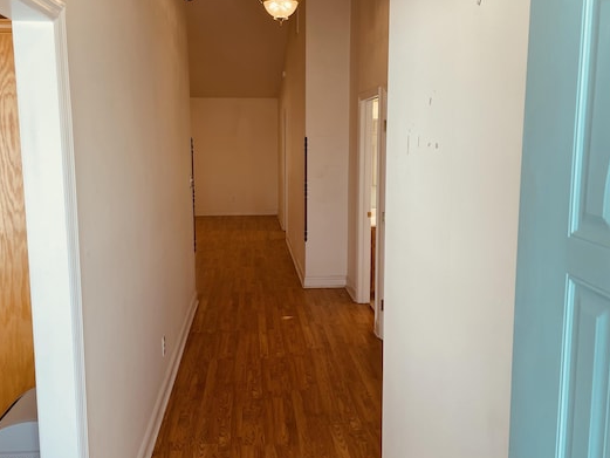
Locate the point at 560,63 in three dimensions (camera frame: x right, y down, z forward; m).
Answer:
(0.39, -0.25, 0.78)

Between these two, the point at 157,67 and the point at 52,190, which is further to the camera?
the point at 157,67

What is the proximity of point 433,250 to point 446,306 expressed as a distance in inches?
7.8

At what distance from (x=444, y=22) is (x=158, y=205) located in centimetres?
220

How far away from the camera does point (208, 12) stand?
751cm

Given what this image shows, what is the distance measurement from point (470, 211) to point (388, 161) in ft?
2.85

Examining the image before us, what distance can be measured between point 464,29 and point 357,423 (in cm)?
242

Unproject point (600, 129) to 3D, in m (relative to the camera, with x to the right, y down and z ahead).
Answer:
(0.40, -0.14, 0.70)

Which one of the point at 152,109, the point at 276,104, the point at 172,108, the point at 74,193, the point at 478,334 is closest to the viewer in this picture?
the point at 478,334

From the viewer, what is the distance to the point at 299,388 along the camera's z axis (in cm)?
354

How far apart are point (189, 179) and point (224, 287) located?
1.63 m

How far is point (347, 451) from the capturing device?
111 inches

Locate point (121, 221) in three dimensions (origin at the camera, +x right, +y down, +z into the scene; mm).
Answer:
(-819, -32, 2250)

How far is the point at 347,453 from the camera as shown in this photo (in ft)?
9.15

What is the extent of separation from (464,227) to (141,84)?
1.97 metres

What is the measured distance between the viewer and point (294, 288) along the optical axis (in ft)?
19.5

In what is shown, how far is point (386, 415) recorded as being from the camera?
2.28 meters

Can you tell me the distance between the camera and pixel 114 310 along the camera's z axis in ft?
6.95

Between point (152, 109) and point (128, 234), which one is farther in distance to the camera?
point (152, 109)

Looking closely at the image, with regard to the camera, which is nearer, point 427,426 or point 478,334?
point 478,334

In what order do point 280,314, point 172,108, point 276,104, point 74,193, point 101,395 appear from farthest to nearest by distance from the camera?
point 276,104 → point 280,314 → point 172,108 → point 101,395 → point 74,193

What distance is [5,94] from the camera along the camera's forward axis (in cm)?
196

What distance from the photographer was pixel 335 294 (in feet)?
18.7
